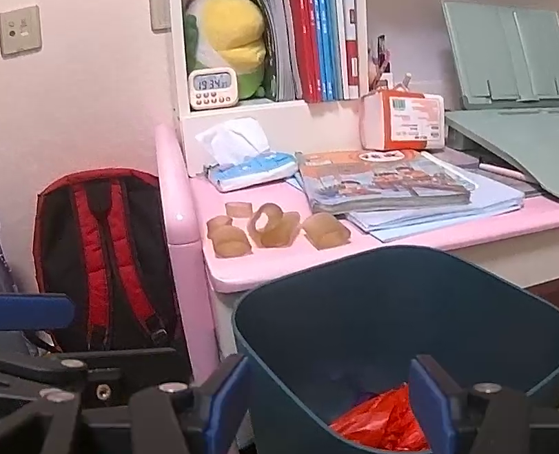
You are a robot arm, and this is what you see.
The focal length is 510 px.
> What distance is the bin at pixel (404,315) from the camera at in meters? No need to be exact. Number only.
0.50
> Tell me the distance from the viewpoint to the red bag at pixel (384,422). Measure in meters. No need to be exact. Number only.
0.39
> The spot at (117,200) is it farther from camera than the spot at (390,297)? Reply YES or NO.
YES.
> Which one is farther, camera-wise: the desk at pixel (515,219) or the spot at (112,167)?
spot at (112,167)
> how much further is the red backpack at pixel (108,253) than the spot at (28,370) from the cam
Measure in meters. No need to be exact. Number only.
0.79
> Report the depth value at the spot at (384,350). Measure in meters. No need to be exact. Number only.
0.51
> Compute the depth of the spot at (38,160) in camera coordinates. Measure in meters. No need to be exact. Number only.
0.93
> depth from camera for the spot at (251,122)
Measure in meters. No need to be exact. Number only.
0.76
